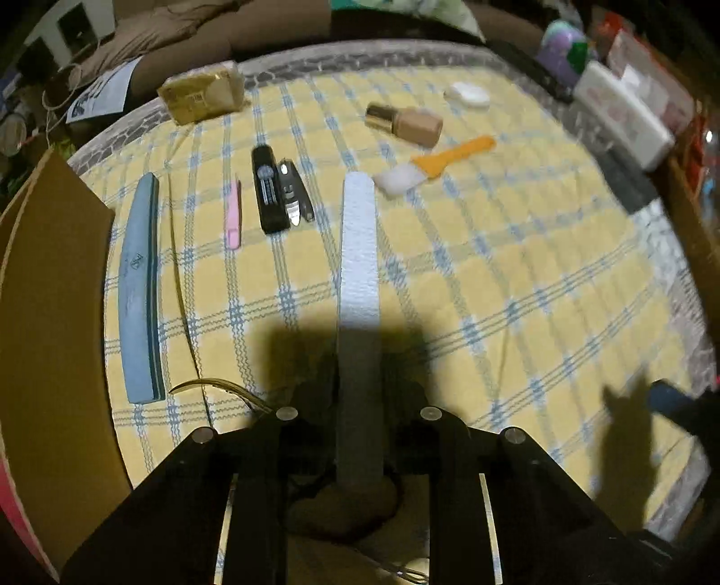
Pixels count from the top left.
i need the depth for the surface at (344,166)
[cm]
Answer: 17.5 centimeters.
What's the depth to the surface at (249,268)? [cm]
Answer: 14.7 centimeters.
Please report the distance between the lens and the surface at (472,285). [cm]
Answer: 14.5 centimeters.
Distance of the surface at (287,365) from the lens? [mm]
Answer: 128 millimeters.
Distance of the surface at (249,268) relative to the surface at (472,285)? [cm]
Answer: 12.4 centimeters.
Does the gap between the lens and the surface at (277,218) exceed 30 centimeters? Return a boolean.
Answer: False
